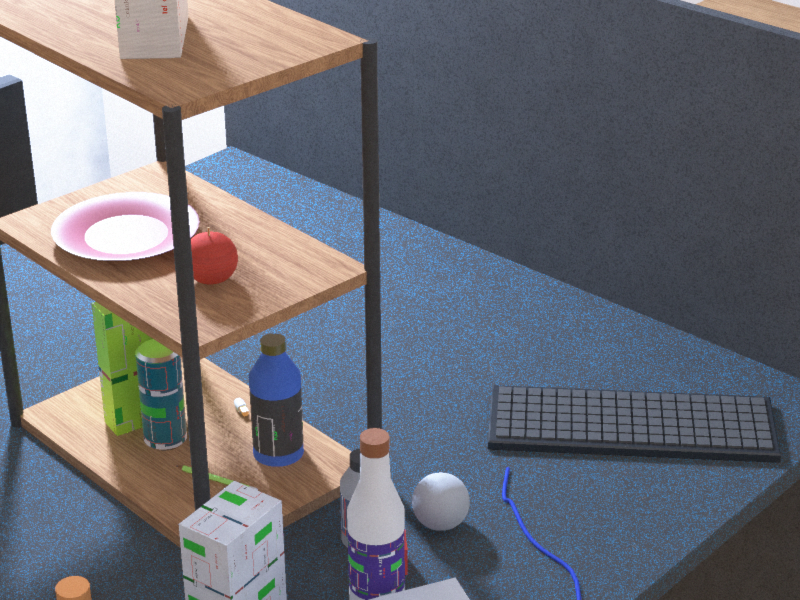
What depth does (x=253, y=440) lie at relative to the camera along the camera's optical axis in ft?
6.735

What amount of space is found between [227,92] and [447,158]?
0.902 meters

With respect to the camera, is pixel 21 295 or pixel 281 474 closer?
pixel 281 474

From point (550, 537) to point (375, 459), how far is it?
323mm

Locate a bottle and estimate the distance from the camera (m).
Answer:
[276, 405], 2.005 m

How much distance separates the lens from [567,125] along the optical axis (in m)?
2.350

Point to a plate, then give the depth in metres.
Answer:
(119, 226), 1.996 metres

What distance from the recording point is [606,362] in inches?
89.77

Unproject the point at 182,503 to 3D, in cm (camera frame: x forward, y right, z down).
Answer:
(198.7, -25.5, 23.8)

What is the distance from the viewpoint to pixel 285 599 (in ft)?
6.002

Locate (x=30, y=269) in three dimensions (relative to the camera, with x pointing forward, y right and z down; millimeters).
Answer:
(2512, -547, -45)

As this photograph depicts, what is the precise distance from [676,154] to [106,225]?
75.8 cm

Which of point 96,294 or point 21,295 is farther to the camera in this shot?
point 21,295

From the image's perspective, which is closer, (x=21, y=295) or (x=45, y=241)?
(x=45, y=241)

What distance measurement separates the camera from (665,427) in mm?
2116

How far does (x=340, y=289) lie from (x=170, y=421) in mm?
314

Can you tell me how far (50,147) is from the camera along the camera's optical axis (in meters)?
3.285

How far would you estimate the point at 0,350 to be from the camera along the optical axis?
210.1 cm

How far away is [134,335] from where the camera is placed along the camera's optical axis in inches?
80.93
